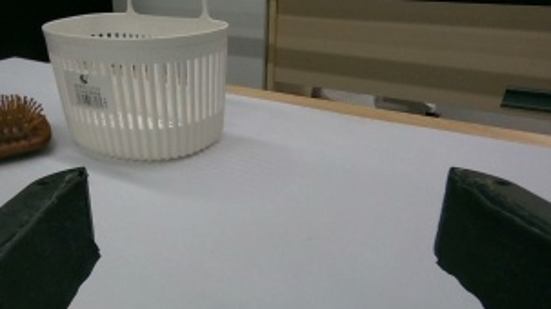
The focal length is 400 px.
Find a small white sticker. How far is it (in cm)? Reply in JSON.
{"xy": [91, 91], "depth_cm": 30.1}
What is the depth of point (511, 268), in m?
0.077
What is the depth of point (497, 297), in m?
0.081
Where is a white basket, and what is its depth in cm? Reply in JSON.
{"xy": [139, 64], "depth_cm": 28.5}
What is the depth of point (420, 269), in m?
0.212
